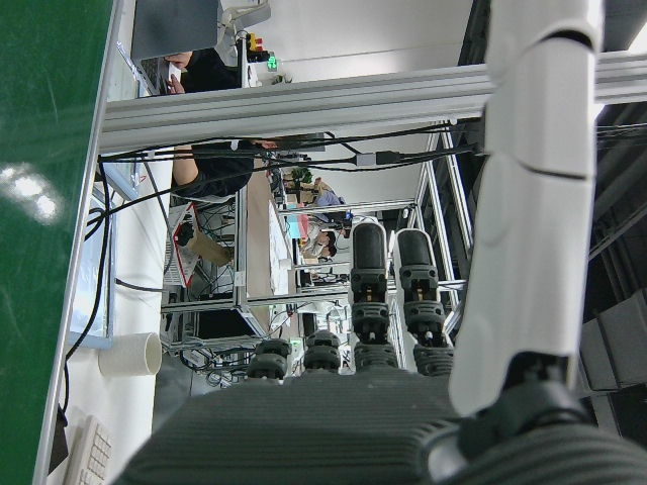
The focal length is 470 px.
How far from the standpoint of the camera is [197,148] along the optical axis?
0.66m

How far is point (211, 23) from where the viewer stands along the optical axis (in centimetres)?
121.3

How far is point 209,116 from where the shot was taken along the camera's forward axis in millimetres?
589

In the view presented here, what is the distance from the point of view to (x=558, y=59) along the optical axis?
0.323 feet

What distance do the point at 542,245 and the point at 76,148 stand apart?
38.6cm

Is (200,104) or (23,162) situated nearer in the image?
(23,162)

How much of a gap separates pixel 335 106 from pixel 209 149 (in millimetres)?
238

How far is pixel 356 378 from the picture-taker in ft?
0.43

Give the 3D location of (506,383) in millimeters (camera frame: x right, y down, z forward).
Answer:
(37, 28, 96)

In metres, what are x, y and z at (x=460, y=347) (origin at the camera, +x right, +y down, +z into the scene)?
(0.031, 0.023, 0.108)

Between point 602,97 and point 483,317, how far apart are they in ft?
1.99

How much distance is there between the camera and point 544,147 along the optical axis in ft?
0.32

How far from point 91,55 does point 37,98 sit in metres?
0.11

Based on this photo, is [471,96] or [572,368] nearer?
[572,368]

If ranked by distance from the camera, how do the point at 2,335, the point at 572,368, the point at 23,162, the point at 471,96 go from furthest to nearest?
the point at 471,96 > the point at 23,162 > the point at 2,335 > the point at 572,368

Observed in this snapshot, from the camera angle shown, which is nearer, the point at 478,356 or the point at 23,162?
the point at 478,356

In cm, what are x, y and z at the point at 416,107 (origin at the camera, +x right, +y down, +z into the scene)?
(11.4, -17.3, 58.5)

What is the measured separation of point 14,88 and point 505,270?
34.0cm

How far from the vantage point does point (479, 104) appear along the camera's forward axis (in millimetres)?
581

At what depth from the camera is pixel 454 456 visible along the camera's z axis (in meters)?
0.10

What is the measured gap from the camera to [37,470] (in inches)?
11.40

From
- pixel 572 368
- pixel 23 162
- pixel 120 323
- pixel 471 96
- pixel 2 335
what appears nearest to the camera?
pixel 572 368
